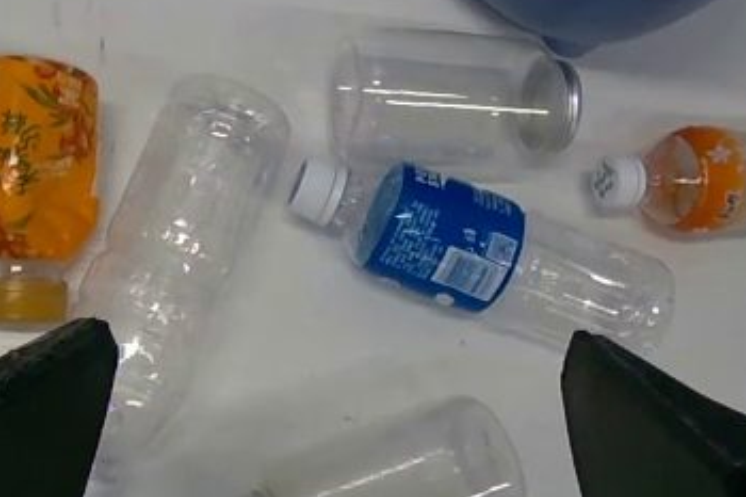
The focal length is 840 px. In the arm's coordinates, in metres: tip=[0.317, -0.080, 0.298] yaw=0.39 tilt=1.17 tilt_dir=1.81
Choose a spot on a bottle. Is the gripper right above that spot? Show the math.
Bottle: pixel (457, 242)
Going straight down, the gripper lands at: (170, 419)
Error right in the picture ≈ 0.127 m
Error up in the picture ≈ 0.086 m
Picture right, in the arm's axes = (cos(yaw), sin(yaw)) = (cos(0.39), sin(0.39)) = (0.925, 0.380)
Picture up, in the arm's axes = (-sin(yaw), cos(yaw)) = (-0.380, 0.925)
Move = error right × picture right + error up × picture up = 0.127 × (0.925, 0.380) + 0.086 × (-0.380, 0.925) = (0.085, 0.128) m
Target = tip + move = (0.317, -0.080) + (0.085, 0.128) = (0.402, 0.048) m
Length of the move = √(0.085² + 0.128²) = 0.154 m
Lined up (within 0.02 m)? 0.154 ≥ 0.02, so no
